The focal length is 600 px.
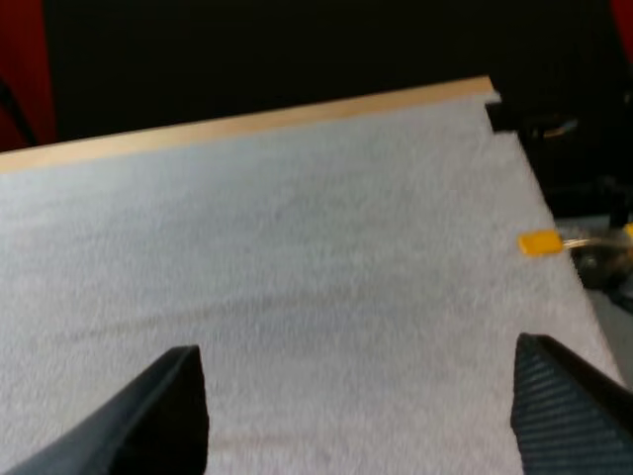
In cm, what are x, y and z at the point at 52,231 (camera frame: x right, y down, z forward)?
(-31.7, -1.9, 71.1)

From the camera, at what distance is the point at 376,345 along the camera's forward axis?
485 mm

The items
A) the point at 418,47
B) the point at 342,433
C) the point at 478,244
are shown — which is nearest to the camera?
the point at 342,433

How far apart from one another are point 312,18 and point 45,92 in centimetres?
61.9

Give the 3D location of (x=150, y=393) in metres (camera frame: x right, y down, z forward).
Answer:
(-0.026, 0.022, 0.091)

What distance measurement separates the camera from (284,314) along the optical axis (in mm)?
535

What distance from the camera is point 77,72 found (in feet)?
3.921

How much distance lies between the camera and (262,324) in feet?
1.742

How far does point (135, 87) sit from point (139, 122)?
9.4 cm

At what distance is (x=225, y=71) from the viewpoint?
1082 millimetres

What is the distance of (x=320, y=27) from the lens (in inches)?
43.46

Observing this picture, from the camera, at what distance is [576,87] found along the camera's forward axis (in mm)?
944

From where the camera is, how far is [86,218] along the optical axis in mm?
713

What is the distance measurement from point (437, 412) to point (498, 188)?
10.05 inches

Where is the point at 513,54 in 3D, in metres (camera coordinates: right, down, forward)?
(0.303, -0.306, 0.968)

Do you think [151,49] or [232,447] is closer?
[232,447]

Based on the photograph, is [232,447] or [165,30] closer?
[232,447]

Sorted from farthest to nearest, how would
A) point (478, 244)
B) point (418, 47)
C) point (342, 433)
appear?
point (418, 47)
point (478, 244)
point (342, 433)

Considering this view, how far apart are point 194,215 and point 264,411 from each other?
28.6cm

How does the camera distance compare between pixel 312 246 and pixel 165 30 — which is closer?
pixel 312 246

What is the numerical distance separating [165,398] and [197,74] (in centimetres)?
107.7

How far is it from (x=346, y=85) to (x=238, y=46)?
26.4 centimetres

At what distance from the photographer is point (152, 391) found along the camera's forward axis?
0.092 m
